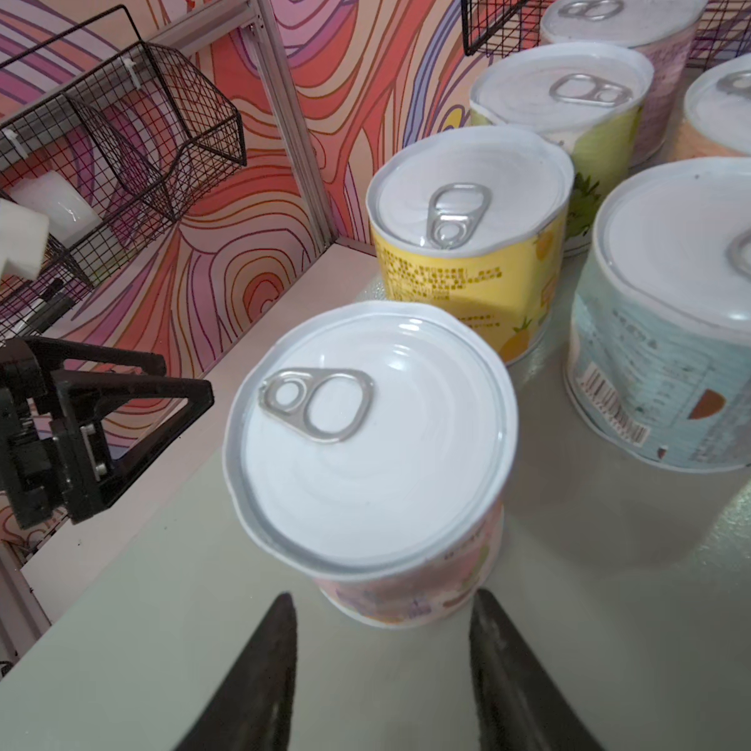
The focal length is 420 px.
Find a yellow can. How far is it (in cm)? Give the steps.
Pixel: (469, 196)
Endpoints: (370, 224), (561, 252)
Span in the image = sqrt((561 - 370)^2 + (252 - 224)^2) = 193 px
Real span: about 7.0 cm
Depth = focal length * real span / span in the image = 420 * 7.0 / 193 = 15.2 cm
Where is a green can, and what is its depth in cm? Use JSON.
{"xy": [569, 89], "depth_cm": 18.3}
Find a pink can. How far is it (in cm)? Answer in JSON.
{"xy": [652, 27], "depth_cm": 20.0}
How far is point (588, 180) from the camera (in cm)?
18.2
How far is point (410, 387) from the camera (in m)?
0.111
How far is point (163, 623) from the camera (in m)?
0.150
